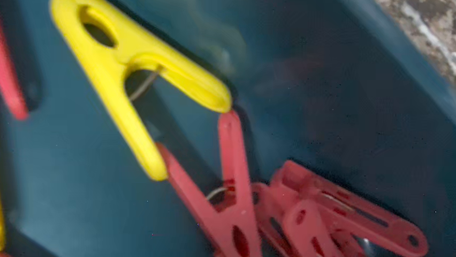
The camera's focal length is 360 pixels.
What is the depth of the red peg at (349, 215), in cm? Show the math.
Actual span ~ 5.9 cm
Edges: (273, 176), (424, 254)
Span in the image = sqrt((424 - 273)**2 + (254 - 176)**2) = 170 px
Depth = focal length * actual span / span in the image = 360 * 5.9 / 170 = 12.5 cm
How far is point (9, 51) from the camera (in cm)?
10.6
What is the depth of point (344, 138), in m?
0.11
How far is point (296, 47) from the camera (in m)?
0.09
